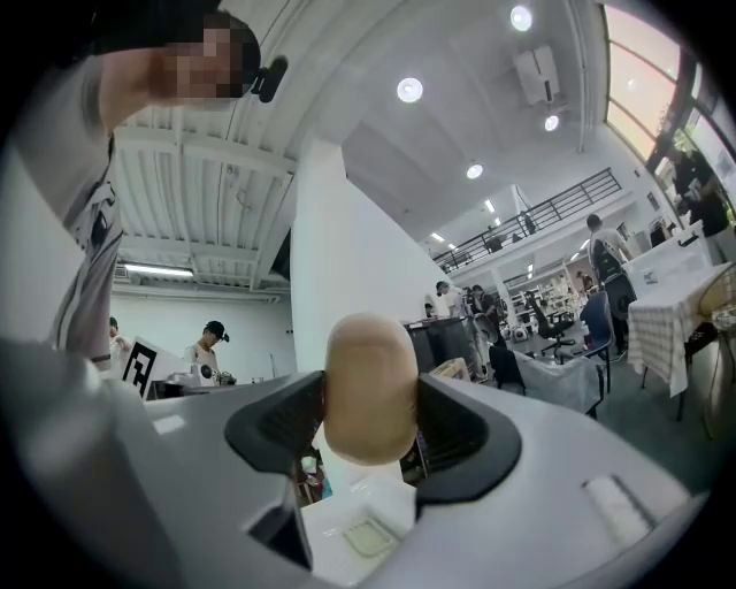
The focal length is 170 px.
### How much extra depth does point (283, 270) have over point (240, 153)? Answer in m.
1.83

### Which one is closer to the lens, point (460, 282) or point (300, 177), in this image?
point (300, 177)

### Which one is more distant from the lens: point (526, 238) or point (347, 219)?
point (526, 238)

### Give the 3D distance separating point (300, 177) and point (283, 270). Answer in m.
2.17

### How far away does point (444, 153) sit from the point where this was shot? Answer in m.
4.25

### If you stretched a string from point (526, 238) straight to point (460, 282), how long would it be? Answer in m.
2.47

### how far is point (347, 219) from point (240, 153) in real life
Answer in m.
1.19

